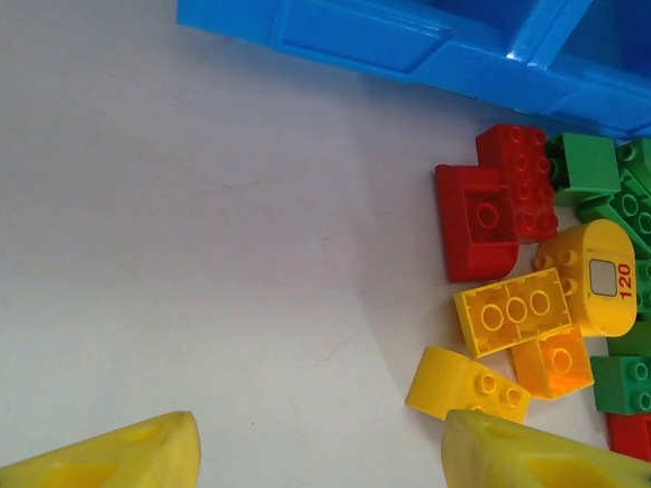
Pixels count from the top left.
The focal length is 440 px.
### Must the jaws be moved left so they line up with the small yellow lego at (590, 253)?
No.

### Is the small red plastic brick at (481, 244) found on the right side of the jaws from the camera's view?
Yes.

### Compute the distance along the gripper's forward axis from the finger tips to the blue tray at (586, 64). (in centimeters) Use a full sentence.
The blue tray at (586, 64) lies ahead of the gripper tips, along the gripper axis, by 16.9cm.

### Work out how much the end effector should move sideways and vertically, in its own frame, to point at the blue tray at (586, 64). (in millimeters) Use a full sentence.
The in-plane displacement from the gripper axis to the blue tray at (586, 64) amounts to 131mm to the right and 69mm up.

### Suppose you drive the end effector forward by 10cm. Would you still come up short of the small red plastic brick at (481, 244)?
Yes.

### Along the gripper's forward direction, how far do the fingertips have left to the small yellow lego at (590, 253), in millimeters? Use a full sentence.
For the fingertips to be even with the small yellow lego at (590, 253), the arm must advance 143mm.

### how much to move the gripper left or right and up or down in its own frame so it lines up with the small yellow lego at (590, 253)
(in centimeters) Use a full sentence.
Aligning the claw with the small yellow lego at (590, 253) in the gripper's frame takes 14.3cm to the right and 2.0cm down.

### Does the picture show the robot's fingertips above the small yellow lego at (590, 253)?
No.

